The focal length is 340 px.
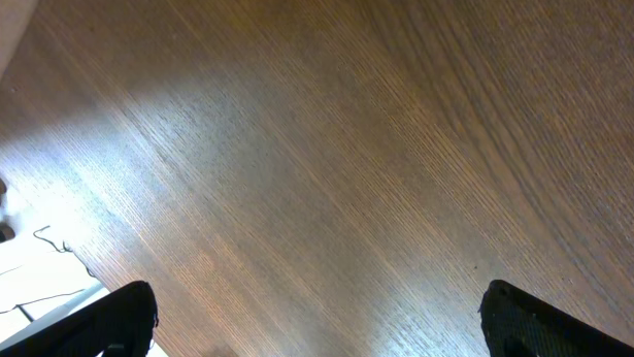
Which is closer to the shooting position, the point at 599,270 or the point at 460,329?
the point at 599,270

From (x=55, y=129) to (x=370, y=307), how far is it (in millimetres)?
334

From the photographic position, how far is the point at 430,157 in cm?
22.8

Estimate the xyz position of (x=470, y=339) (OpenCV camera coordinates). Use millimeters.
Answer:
(121, 127, 259)

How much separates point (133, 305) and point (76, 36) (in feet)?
0.96

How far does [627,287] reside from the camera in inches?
8.50

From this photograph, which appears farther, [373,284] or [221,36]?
[373,284]

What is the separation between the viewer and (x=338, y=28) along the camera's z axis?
0.22 meters

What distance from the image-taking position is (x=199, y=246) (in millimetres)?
310

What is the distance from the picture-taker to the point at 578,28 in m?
0.18

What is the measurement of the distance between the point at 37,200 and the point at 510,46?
45.3cm

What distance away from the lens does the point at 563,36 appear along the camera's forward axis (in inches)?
7.37

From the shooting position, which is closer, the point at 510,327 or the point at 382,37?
the point at 510,327

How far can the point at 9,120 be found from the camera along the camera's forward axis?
0.33 m

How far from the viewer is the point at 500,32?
195 millimetres

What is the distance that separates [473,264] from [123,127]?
30.9 centimetres

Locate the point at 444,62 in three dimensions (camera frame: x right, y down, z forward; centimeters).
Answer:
(8.1, -7.3, 20.8)

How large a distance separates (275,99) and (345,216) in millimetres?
102

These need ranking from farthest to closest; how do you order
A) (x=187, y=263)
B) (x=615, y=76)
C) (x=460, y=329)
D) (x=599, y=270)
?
(x=187, y=263) → (x=460, y=329) → (x=599, y=270) → (x=615, y=76)

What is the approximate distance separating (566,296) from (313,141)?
209mm

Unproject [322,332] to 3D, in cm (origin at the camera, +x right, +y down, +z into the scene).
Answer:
(0.5, 13.8, 29.9)

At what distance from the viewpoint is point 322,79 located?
0.23 m

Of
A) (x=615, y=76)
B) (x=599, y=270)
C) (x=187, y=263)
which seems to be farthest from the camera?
(x=187, y=263)
